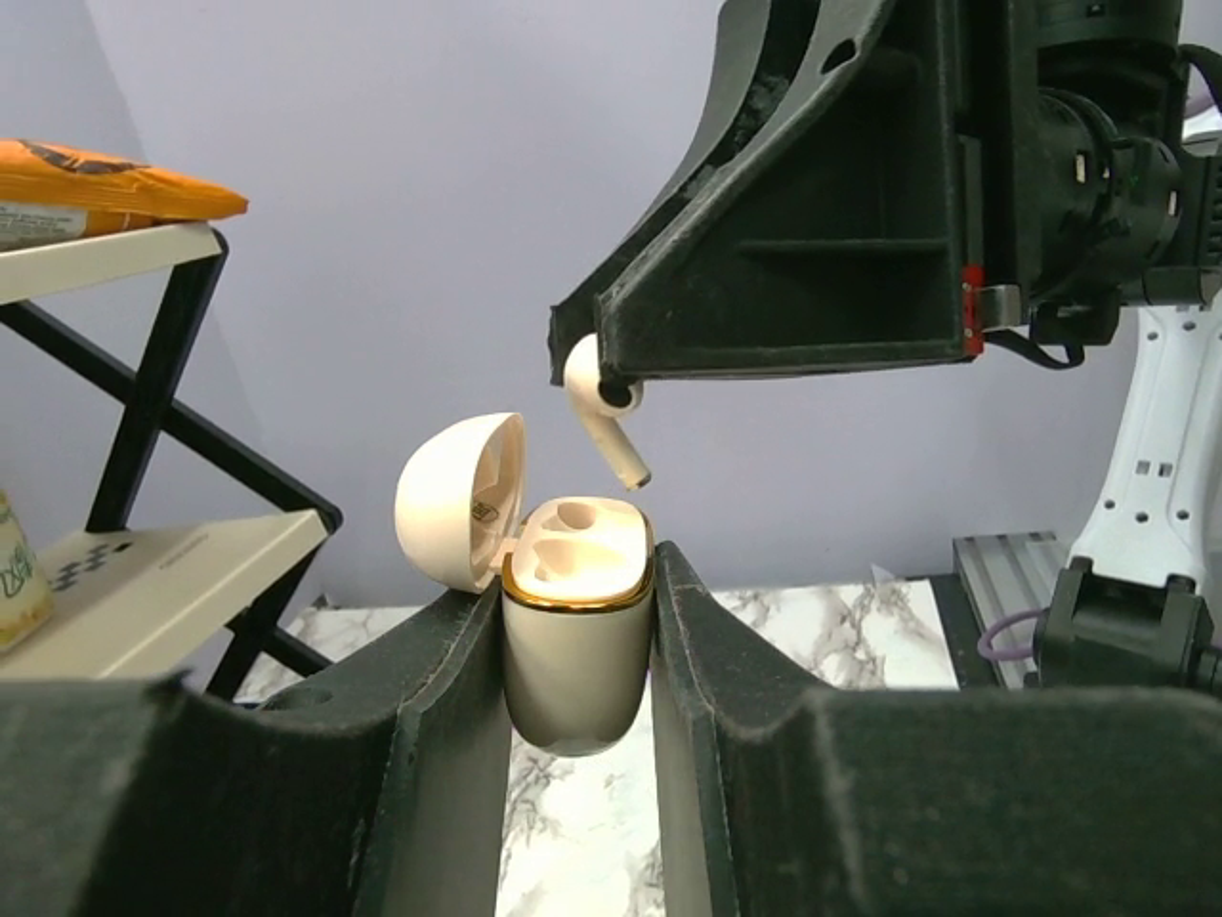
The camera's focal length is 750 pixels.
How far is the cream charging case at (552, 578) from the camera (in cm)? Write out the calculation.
True span ~ 5.1 cm
Endpoints: (455, 425), (637, 710)
Apparent span = sqrt((637 - 455)**2 + (710 - 425)**2) = 338 px
Depth = focal length * true span / apparent span = 750 * 5.1 / 338 = 11.3 cm
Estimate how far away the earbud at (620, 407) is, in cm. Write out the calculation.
True span ~ 1.2 cm
Endpoints: (587, 428), (642, 394)
Apparent span = sqrt((642 - 587)**2 + (428 - 394)**2) = 65 px
Depth = focal length * true span / apparent span = 750 * 1.2 / 65 = 13.8 cm
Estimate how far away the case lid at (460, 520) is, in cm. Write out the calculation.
True span ~ 2.5 cm
Endpoints: (460, 423), (460, 589)
Apparent span = 589 - 423 = 166 px
Depth = focal length * true span / apparent span = 750 * 2.5 / 166 = 11.3 cm
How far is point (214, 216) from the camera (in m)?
0.46
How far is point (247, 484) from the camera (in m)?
0.56
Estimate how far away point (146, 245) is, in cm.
41.9
